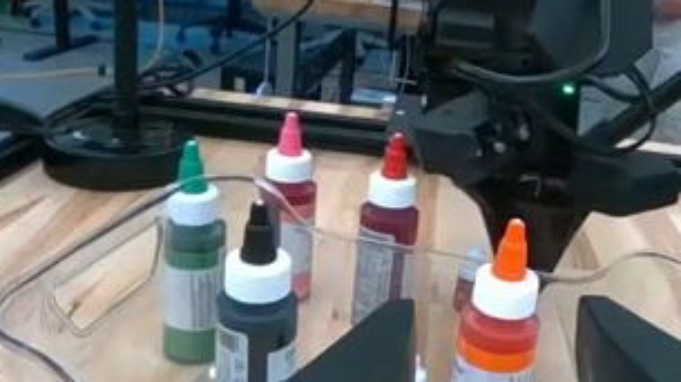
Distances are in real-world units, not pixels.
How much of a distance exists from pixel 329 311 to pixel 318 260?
72mm

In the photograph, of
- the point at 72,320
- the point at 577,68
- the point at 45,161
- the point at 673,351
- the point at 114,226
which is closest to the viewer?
the point at 673,351

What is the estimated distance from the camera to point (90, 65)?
4192 millimetres

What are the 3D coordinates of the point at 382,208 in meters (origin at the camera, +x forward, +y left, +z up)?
(0.421, -0.026, -0.010)

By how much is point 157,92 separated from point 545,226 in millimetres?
517

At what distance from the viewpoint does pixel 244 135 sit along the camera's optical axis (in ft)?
2.596

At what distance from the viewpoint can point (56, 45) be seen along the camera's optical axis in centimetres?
443.7

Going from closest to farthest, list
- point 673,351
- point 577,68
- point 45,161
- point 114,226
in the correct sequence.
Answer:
point 673,351 < point 577,68 < point 114,226 < point 45,161

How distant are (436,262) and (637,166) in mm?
186

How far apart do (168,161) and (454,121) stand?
1.073 feet

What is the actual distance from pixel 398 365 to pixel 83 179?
0.593 m

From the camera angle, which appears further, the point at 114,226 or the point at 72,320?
the point at 114,226

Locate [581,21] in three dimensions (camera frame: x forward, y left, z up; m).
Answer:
(0.339, -0.117, 0.082)

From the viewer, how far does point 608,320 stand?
92mm

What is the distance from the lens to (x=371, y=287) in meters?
0.438

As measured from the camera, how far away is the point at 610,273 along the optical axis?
546 mm

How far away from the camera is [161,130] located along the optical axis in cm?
70.7

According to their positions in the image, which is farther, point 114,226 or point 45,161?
point 45,161

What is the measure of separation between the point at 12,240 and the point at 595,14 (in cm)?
41.9

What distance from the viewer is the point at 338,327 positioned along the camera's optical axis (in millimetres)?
453

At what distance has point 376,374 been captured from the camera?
0.259 feet

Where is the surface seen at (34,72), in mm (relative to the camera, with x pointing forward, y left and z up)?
(3958, 1549, 606)

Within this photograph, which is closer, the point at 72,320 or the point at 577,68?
the point at 577,68
